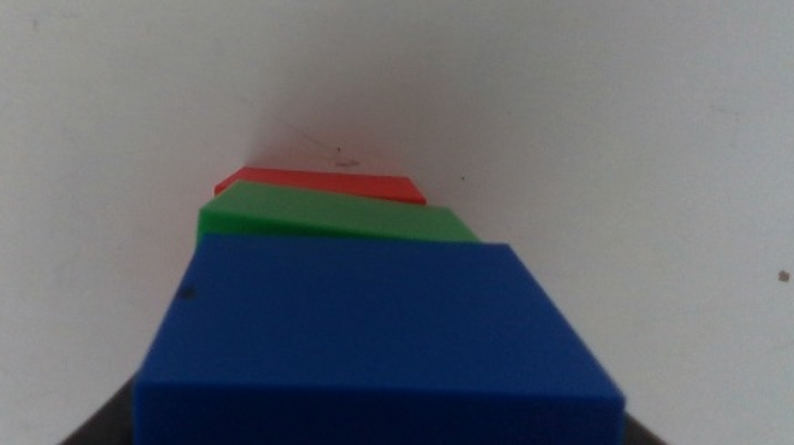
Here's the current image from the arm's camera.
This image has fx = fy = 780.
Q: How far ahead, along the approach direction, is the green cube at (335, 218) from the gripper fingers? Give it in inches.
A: 1.7 in more.
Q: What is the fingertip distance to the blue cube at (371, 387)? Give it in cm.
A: About 3.3 cm straight-line.
